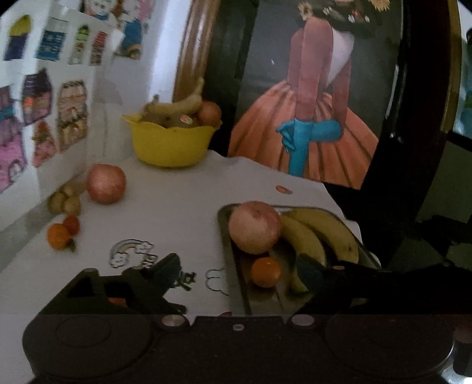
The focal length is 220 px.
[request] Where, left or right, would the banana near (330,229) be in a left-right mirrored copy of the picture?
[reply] Left
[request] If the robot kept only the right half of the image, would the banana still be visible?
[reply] Yes
